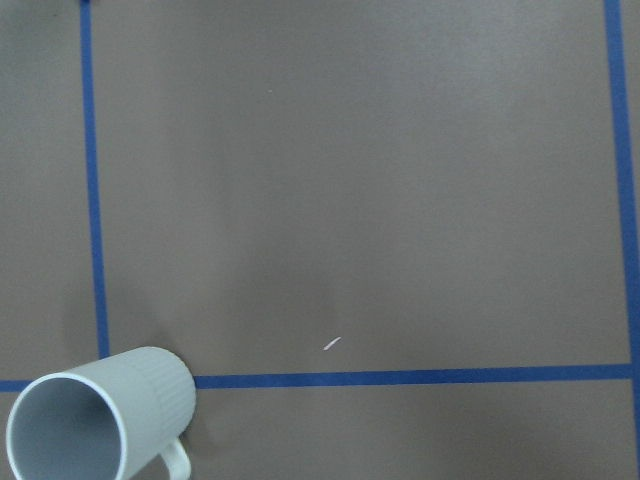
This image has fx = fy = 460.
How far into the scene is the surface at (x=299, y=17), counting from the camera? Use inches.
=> 13.7
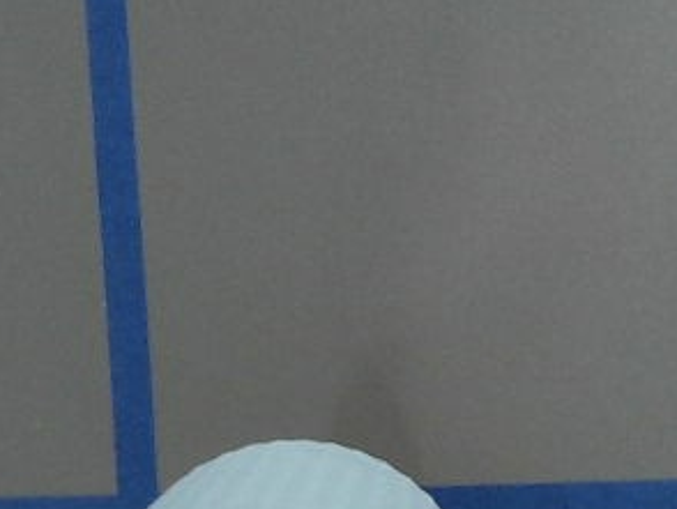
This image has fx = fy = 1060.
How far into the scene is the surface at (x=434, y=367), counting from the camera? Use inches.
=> 9.8
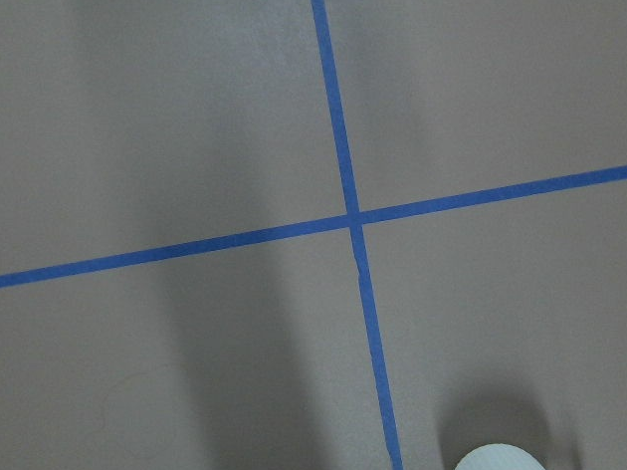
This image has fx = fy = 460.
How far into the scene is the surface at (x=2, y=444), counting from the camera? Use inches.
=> 15.2
